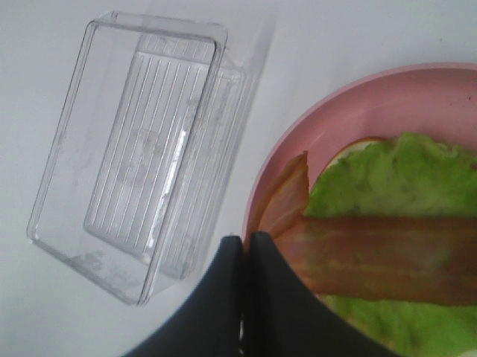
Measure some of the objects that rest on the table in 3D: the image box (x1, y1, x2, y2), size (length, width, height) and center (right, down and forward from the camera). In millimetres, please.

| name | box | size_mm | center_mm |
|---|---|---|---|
| clear plastic container | [28, 12, 268, 304] | [201, 152, 49] | [-83, -23, 303] |

